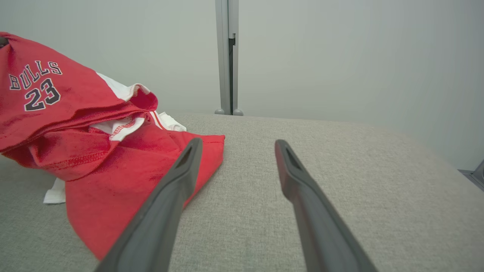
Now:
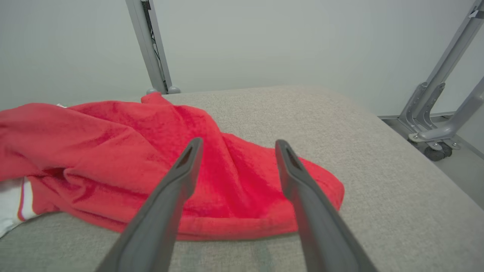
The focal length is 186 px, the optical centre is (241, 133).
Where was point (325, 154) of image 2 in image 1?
[402, 192]
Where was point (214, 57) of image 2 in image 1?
[279, 89]
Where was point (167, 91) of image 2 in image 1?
[232, 112]
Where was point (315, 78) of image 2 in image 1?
[378, 119]
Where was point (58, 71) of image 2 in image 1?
[152, 85]
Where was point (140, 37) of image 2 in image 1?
[221, 67]
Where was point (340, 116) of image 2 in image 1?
[414, 159]
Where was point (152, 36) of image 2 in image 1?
[231, 67]
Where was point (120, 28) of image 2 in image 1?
[208, 58]
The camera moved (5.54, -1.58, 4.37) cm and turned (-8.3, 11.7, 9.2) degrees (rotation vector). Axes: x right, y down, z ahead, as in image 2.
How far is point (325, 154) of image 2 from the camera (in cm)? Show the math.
Same point in image 1: (402, 192)
Lens distortion: too large to triangulate
Depth: about 22.1 cm
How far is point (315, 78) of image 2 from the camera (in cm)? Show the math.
Same point in image 1: (378, 119)
Lens distortion: small
Without the rotation = (378, 119) rotated by (8.3, -11.7, -9.2) degrees = (324, 77)
Shift in x = 324 - 315 = 9 px, too small to triangulate
Depth: about 66.4 cm
